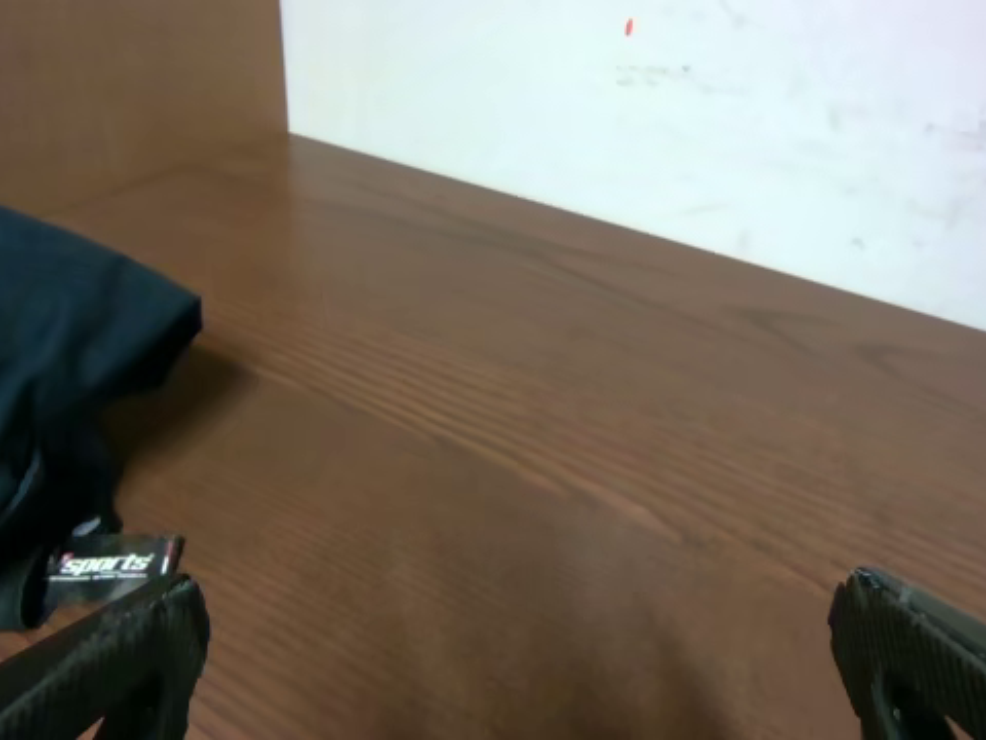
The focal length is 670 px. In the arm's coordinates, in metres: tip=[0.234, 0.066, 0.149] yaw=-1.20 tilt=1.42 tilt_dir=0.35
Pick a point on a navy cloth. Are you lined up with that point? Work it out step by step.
Navy cloth: pixel (21, 327)
Going straight down, the gripper lands: below the picture
Gap right in the picture: about -0.187 m
Gap up in the picture: about 0.162 m
Picture right, in the arm's axes = (cos(yaw), sin(yaw)) = (cos(-1.20), sin(-1.20)) = (0.362, -0.932)
Picture up, in the arm's axes = (-sin(yaw), cos(yaw)) = (0.932, 0.362)
Move = gap right * picture right + gap up * picture up = -0.187 * (0.362, -0.932) + 0.162 * (0.932, 0.362) = (0.083, 0.233) m
New position = tip + move = (0.234, 0.066) + (0.083, 0.233) = (0.317, 0.299) m
Length of the move = sqrt(0.083^2 + 0.233^2) = 0.247 m
Lined up (within 0.02 m)? 0.247 >= 0.02, so no
